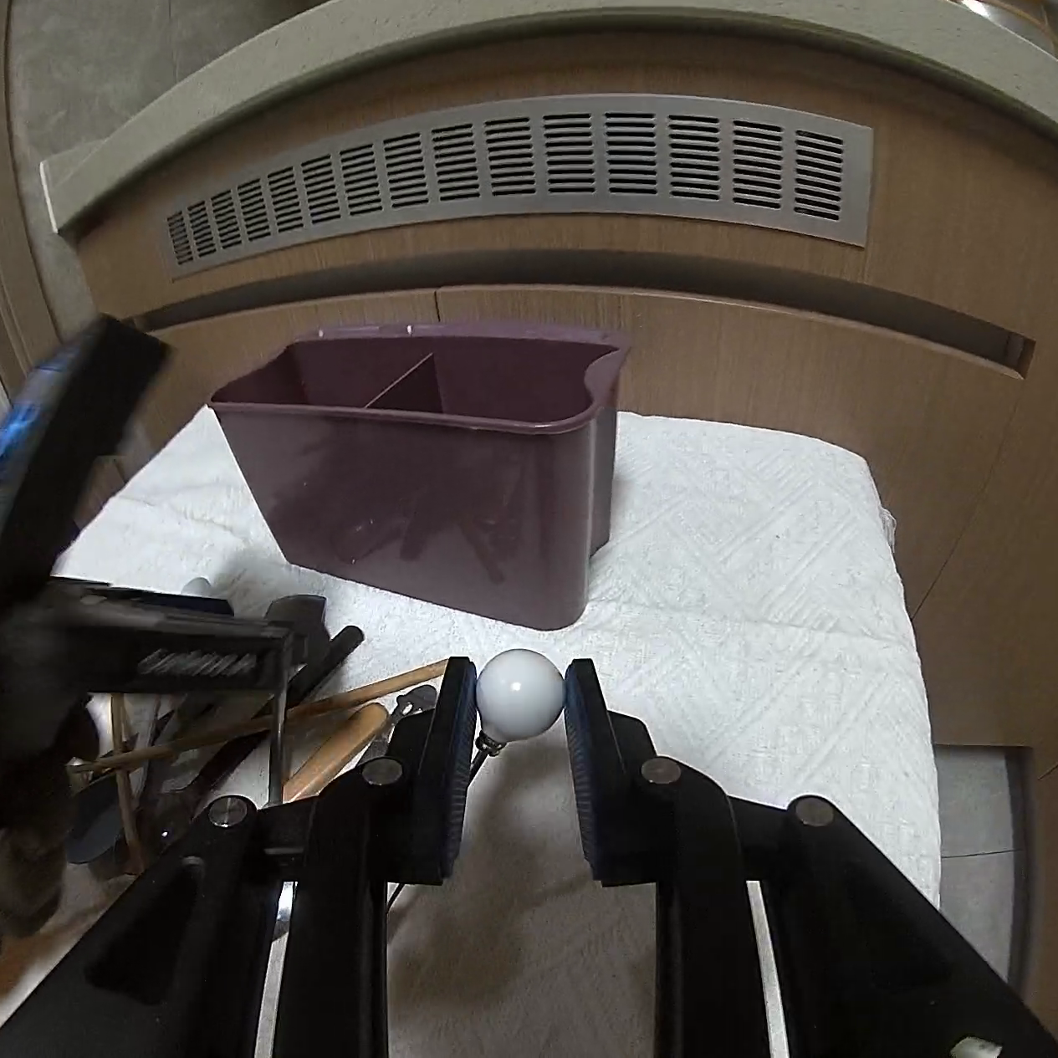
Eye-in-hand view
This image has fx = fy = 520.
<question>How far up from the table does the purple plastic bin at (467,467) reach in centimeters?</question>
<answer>It's 10.3cm tall.</answer>
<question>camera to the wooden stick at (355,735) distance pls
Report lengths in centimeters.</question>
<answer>Approximately 19.0cm.</answer>
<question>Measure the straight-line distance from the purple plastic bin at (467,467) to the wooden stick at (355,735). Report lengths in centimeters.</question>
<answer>Estimated: 11.6cm.</answer>
